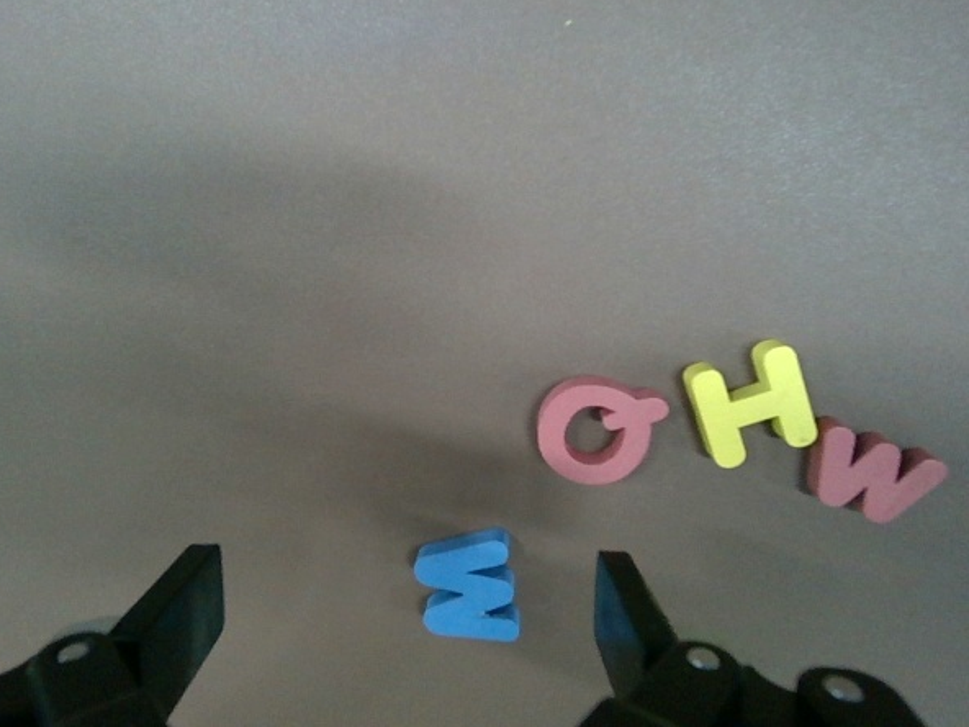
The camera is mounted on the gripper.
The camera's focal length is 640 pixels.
[request] Please estimate the fingertips' distance from the small blue foam letter at 472,608.
(A) 5.1 centimetres
(B) 10.4 centimetres
[reply] (A) 5.1 centimetres
